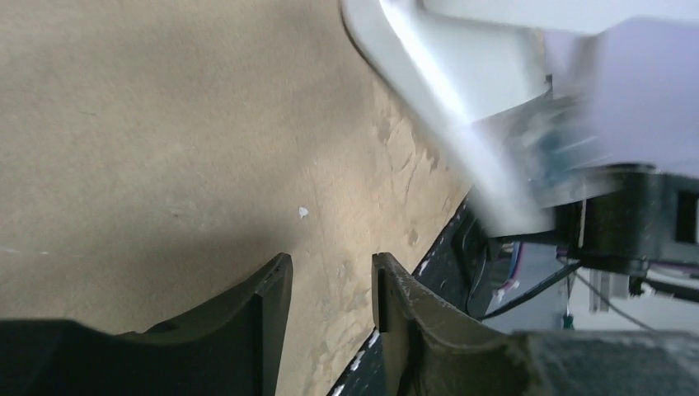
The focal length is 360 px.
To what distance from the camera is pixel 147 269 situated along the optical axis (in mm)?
117

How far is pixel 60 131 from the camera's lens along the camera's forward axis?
0.319 ft

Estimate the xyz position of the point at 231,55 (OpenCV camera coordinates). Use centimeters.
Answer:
(-4.8, -5.6, 13.6)

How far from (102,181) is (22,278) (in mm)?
32

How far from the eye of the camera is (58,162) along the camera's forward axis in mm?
97

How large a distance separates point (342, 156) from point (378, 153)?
0.109ft

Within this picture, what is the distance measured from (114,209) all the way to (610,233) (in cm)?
31.7

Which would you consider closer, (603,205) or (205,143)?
(205,143)

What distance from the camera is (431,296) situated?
0.10 meters

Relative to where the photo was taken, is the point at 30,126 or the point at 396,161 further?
the point at 396,161

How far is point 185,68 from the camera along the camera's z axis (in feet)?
0.40

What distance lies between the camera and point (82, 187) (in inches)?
4.00

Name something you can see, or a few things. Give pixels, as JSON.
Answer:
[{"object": "stapler", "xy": [462, 91]}]

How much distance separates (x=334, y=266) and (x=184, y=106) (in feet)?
0.35

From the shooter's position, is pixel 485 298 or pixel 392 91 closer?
pixel 392 91

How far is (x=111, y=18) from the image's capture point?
105 millimetres

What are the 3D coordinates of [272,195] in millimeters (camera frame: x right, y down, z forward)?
(-36, -3, 155)

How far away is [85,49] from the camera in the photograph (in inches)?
3.96
